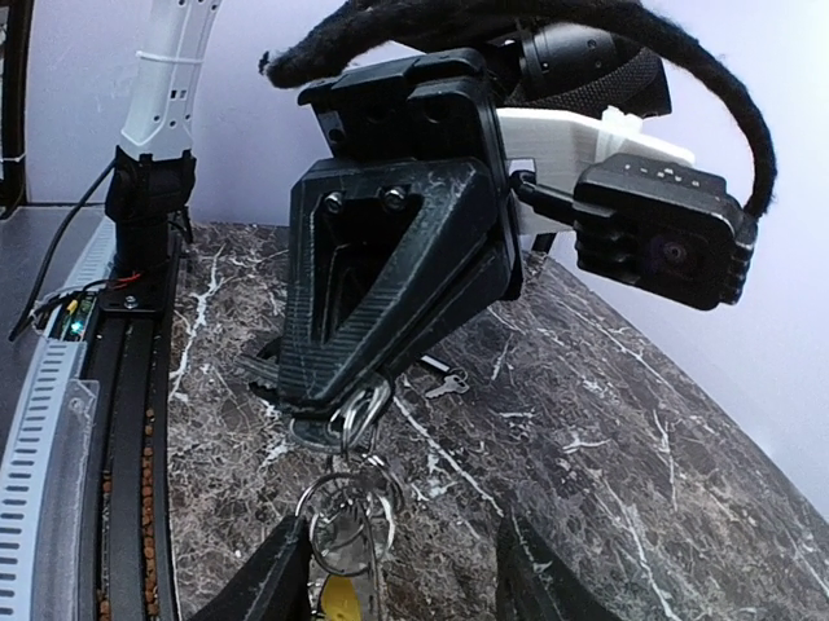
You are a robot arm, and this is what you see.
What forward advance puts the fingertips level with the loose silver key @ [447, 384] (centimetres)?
29.7 cm
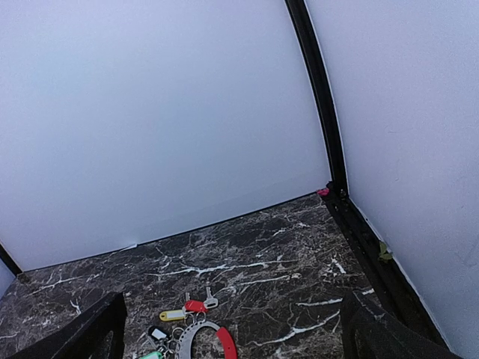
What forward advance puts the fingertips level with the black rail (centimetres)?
24.8 cm
